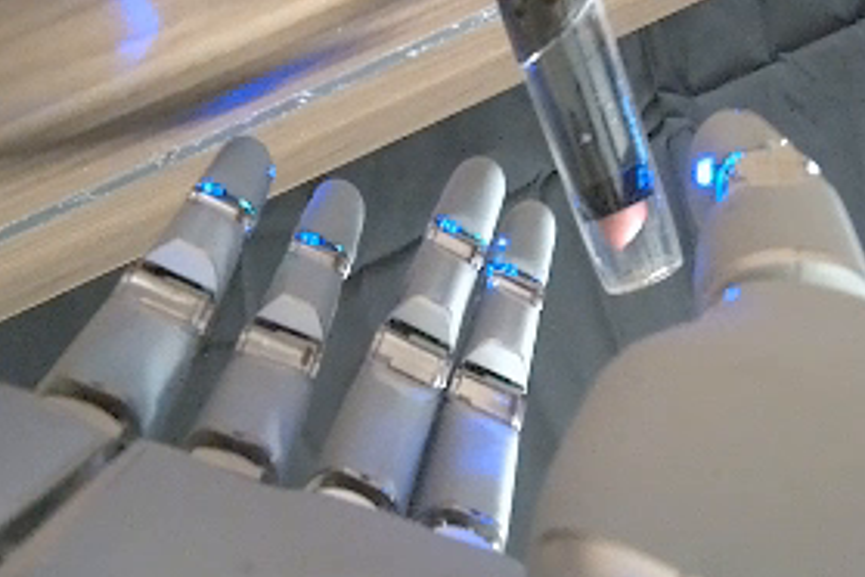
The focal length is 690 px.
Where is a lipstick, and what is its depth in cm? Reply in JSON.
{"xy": [581, 116], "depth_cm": 14.2}
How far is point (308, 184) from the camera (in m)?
0.552
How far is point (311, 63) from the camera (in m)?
0.184
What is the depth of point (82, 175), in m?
0.192
